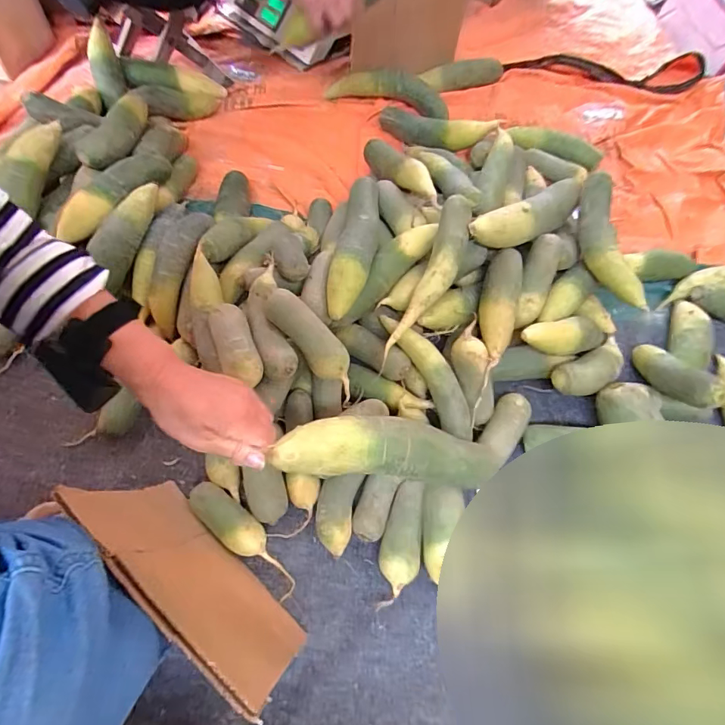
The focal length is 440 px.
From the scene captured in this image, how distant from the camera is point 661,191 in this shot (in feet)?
3.142

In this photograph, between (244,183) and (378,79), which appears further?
(378,79)

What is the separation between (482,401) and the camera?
0.642 m

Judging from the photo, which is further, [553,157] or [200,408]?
[553,157]

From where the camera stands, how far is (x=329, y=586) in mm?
567

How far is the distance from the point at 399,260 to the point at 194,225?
33.0cm

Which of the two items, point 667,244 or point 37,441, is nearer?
point 37,441

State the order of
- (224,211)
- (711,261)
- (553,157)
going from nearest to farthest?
(224,211) → (711,261) → (553,157)

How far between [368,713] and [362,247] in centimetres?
56.2

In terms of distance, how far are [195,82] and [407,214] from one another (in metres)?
0.626

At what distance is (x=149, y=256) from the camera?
65.0 cm

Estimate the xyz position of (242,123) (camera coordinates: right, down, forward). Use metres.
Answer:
(-0.264, -0.526, 0.951)

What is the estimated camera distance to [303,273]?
62.3 centimetres

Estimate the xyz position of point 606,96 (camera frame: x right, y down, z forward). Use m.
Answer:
(0.619, -0.680, 1.130)

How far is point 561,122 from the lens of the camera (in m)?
1.065

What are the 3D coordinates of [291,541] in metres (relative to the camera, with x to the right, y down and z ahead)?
(-0.094, 0.234, 0.586)

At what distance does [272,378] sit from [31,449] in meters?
0.365

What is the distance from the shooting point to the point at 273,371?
557 millimetres

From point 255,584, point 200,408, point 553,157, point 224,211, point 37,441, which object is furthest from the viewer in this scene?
point 553,157

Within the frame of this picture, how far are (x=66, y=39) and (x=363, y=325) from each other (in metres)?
0.997

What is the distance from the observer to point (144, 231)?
67.2cm

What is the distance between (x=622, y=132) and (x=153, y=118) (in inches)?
41.10

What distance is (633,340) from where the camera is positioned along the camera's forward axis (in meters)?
0.779
